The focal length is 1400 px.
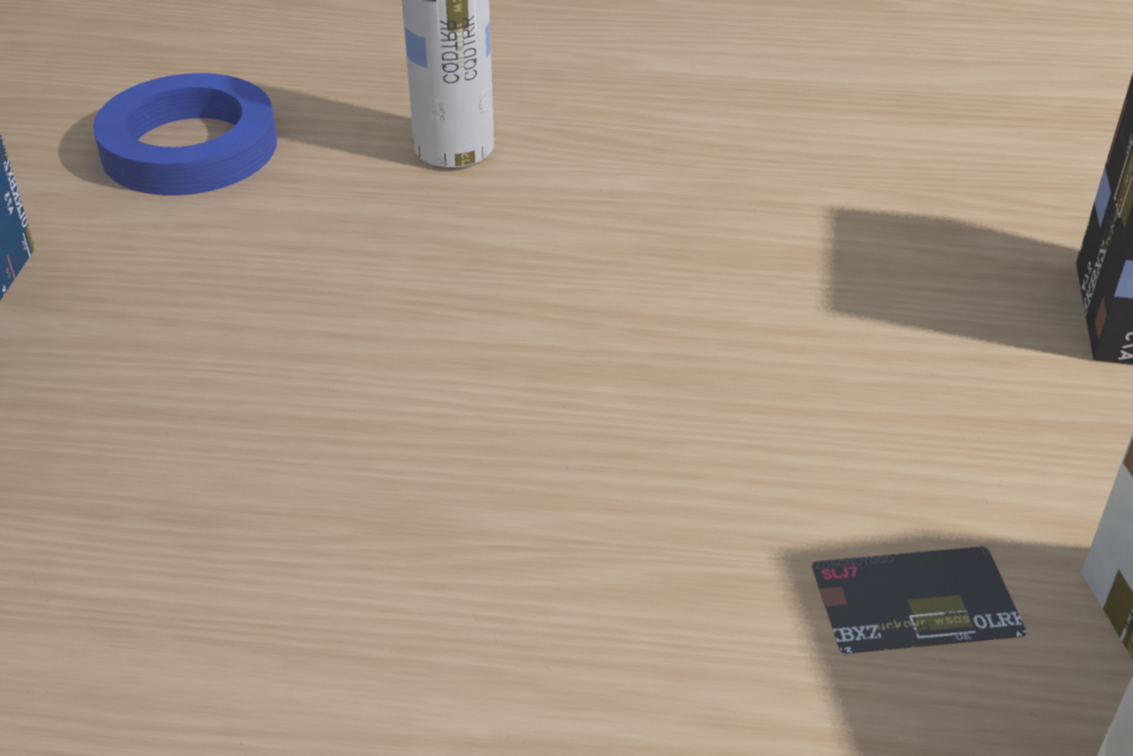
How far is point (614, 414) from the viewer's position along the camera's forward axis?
73.6 cm

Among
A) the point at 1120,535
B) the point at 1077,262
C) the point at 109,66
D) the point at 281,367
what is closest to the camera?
the point at 1120,535

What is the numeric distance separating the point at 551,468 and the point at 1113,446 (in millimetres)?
288

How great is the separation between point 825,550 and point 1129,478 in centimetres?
14.0

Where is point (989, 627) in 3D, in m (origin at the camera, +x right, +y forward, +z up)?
(0.190, 0.629, -0.112)

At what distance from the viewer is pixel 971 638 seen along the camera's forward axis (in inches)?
24.58

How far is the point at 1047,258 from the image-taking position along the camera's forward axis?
2.764ft

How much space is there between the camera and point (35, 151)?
930mm

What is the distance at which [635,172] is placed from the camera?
913mm

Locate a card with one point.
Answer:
(916, 599)

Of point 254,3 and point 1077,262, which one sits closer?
point 1077,262

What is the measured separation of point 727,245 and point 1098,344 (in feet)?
0.722

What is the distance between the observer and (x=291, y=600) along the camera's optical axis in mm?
641

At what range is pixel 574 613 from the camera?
25.03 inches

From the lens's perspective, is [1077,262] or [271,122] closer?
[1077,262]

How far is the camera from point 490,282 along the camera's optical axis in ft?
2.699

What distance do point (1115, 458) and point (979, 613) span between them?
13.7cm

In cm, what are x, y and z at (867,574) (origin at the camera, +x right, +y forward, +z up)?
(14.0, 65.2, -9.2)
